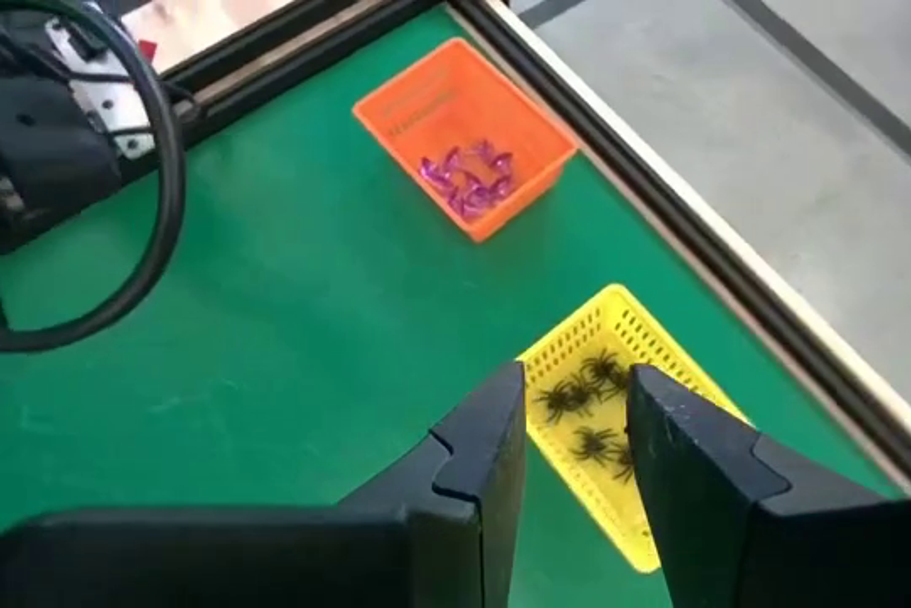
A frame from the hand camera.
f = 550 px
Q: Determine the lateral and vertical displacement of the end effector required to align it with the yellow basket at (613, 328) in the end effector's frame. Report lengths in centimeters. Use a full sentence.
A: The sideways and vertical offset from the gripper's axis to the yellow basket at (613, 328) is 4.6 cm to the right and 11.2 cm down.
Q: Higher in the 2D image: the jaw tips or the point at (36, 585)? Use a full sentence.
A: The jaw tips are higher in the 2D image.
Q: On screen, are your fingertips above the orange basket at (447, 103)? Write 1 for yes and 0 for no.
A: 0.
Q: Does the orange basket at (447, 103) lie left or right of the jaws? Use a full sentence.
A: Horizontally, the orange basket at (447, 103) is offset from the gripper to the left.
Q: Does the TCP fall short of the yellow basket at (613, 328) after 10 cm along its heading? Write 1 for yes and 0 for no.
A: 1
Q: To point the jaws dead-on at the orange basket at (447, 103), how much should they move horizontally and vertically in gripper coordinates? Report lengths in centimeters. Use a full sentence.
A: The sideways and vertical offset from the gripper's axis to the orange basket at (447, 103) is 9.3 cm to the left and 4.8 cm up.
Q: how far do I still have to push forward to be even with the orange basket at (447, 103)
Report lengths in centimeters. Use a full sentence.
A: The approach-axis offset between the TCP and the orange basket at (447, 103) is 43.7 cm.
